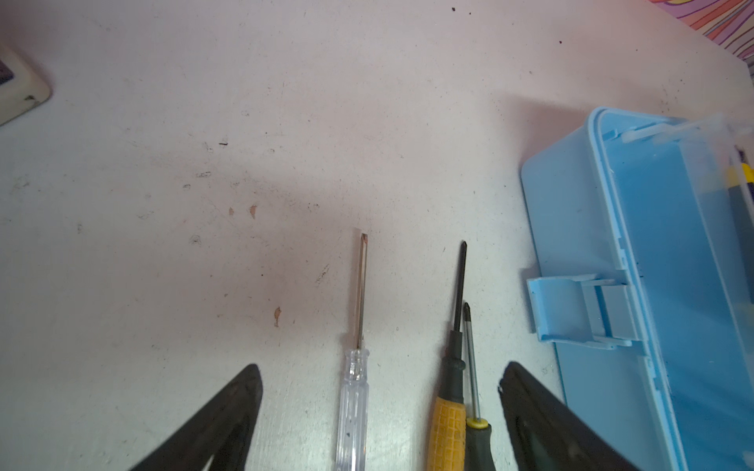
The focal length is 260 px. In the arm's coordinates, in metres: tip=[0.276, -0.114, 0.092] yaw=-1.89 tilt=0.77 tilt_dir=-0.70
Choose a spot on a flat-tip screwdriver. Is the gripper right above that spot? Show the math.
Flat-tip screwdriver: at (354, 388)
Spot straight below the gripper: (332, 347)
Error right in the image ≈ 0.013 m
Error up in the image ≈ -0.022 m
Image right, in the arm's axes = (cos(yaw), sin(yaw)) = (cos(-1.89), sin(-1.89)) = (-0.314, -0.949)
Image up, in the arm's axes = (-sin(yaw), cos(yaw)) = (0.949, -0.314)
Move = error right × image right + error up × image up = 0.013 × (-0.314, -0.949) + (-0.022) × (0.949, -0.314) = (-0.025, -0.005) m
New position = tip + move = (0.276, -0.114) + (-0.025, -0.005) = (0.251, -0.119) m
Length of the move = √((-0.025)² + (-0.005)²) = 0.025 m
Lined up (within 0.02 m)? 0.025 ≥ 0.02, so no
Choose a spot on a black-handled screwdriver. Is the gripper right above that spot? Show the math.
Black-handled screwdriver: at (477, 453)
Spot straight below the gripper: (332, 347)
Error right in the image ≈ 0.098 m
Error up in the image ≈ -0.068 m
Image right, in the arm's axes = (cos(yaw), sin(yaw)) = (cos(-1.89), sin(-1.89)) = (-0.314, -0.949)
Image up, in the arm's axes = (-sin(yaw), cos(yaw)) = (0.949, -0.314)
Move = error right × image right + error up × image up = 0.098 × (-0.314, -0.949) + (-0.068) × (0.949, -0.314) = (-0.095, -0.072) m
New position = tip + move = (0.276, -0.114) + (-0.095, -0.072) = (0.181, -0.186) m
Length of the move = √((-0.095)² + (-0.072)²) = 0.119 m
Lined up (within 0.02 m)? 0.119 ≥ 0.02, so no
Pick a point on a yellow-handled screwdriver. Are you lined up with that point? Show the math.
Yellow-handled screwdriver: at (446, 450)
Spot straight below the gripper: (332, 347)
Error right in the image ≈ 0.070 m
Error up in the image ≈ -0.058 m
Image right, in the arm's axes = (cos(yaw), sin(yaw)) = (cos(-1.89), sin(-1.89)) = (-0.314, -0.949)
Image up, in the arm's axes = (-sin(yaw), cos(yaw)) = (0.949, -0.314)
Move = error right × image right + error up × image up = 0.070 × (-0.314, -0.949) + (-0.058) × (0.949, -0.314) = (-0.077, -0.048) m
New position = tip + move = (0.276, -0.114) + (-0.077, -0.048) = (0.199, -0.162) m
Length of the move = √((-0.077)² + (-0.048)²) = 0.091 m
Lined up (within 0.02 m)? 0.091 ≥ 0.02, so no
